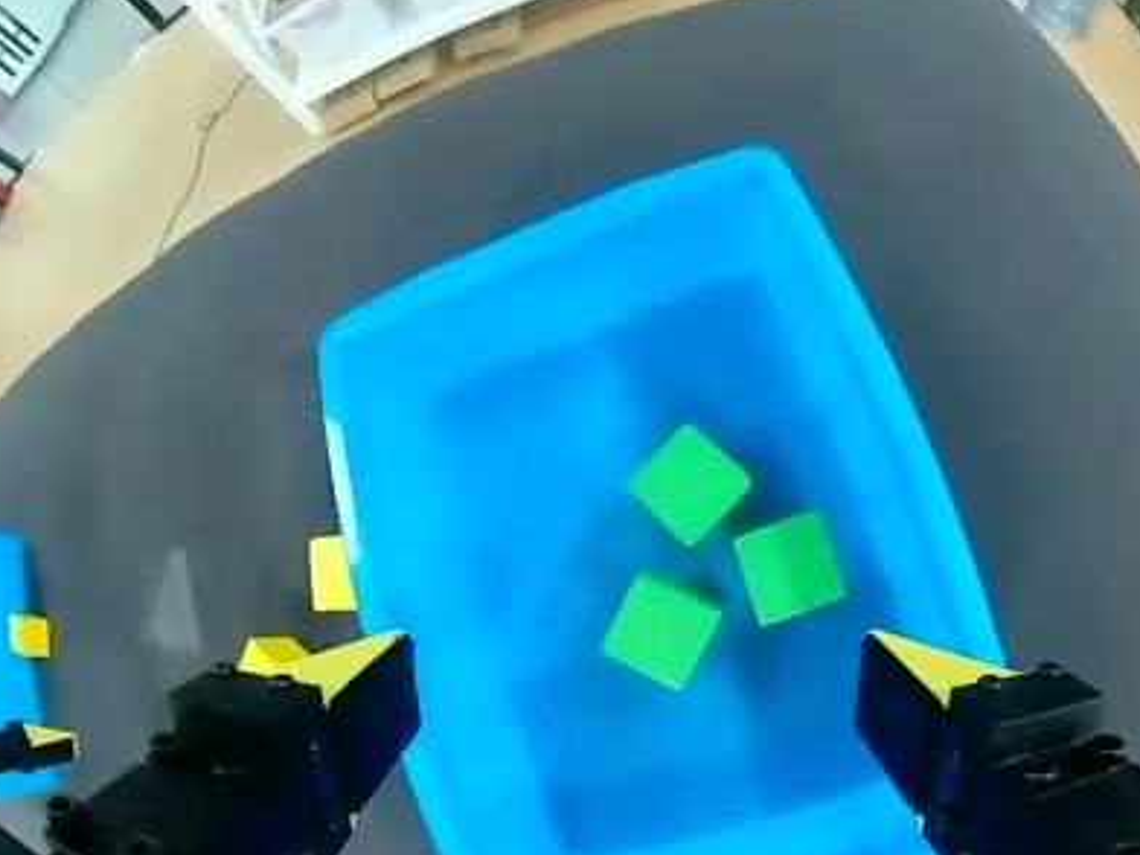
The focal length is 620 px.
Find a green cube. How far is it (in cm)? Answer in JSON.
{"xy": [792, 571], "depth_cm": 18.4}
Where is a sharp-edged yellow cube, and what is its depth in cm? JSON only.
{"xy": [332, 591], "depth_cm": 21.5}
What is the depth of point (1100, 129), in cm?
23.7
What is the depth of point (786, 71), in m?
0.275
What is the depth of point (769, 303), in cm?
23.7
